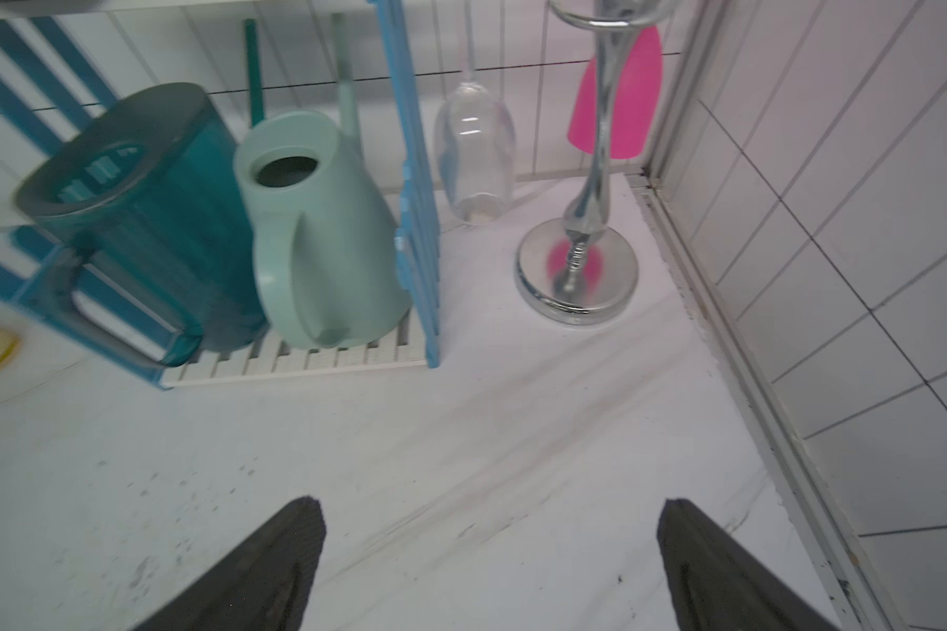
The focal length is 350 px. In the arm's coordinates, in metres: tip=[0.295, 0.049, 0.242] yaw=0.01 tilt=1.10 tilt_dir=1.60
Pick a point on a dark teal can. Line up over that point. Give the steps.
Dark teal can: at (148, 217)
Spot straight below the gripper: (502, 570)
Error right in the image ≈ -0.258 m
Error up in the image ≈ 0.188 m
Image right, in the arm's axes = (cos(yaw), sin(yaw)) = (cos(0.01), sin(0.01)) = (1.000, 0.010)
Image up, in the arm's axes = (-sin(yaw), cos(yaw)) = (-0.010, 1.000)
Move = error right × image right + error up × image up = -0.258 × (1.000, 0.010) + 0.188 × (-0.010, 1.000) = (-0.260, 0.185) m
Goal = tip + move = (0.295, 0.049) + (-0.260, 0.185) = (0.035, 0.234) m
Length of the move = √((-0.260)² + 0.185²) = 0.319 m
Lined up already (within 0.02 m)? 0.319 ≥ 0.02, so no
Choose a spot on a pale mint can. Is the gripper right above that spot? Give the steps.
Pale mint can: at (322, 230)
Spot straight below the gripper: (502, 570)
Error right in the image ≈ -0.135 m
Error up in the image ≈ 0.189 m
Image right, in the arm's axes = (cos(yaw), sin(yaw)) = (cos(0.01), sin(0.01)) = (1.000, 0.010)
Image up, in the arm's axes = (-sin(yaw), cos(yaw)) = (-0.010, 1.000)
Move = error right × image right + error up × image up = -0.135 × (1.000, 0.010) + 0.189 × (-0.010, 1.000) = (-0.137, 0.188) m
Goal = tip + move = (0.295, 0.049) + (-0.137, 0.188) = (0.158, 0.237) m
Length of the move = √((-0.137)² + 0.188²) = 0.233 m
Lined up (within 0.02 m)? 0.233 ≥ 0.02, so no
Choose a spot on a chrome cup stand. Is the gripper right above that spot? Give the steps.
Chrome cup stand: at (579, 272)
Spot straight below the gripper: (502, 570)
Error right in the image ≈ 0.088 m
Error up in the image ≈ 0.265 m
Image right, in the arm's axes = (cos(yaw), sin(yaw)) = (cos(0.01), sin(0.01)) = (1.000, 0.010)
Image up, in the arm's axes = (-sin(yaw), cos(yaw)) = (-0.010, 1.000)
Move = error right × image right + error up × image up = 0.088 × (1.000, 0.010) + 0.265 × (-0.010, 1.000) = (0.085, 0.266) m
Goal = tip + move = (0.295, 0.049) + (0.085, 0.266) = (0.380, 0.315) m
Length of the move = √(0.085² + 0.266²) = 0.279 m
Lined up (within 0.02 m)? 0.279 ≥ 0.02, so no
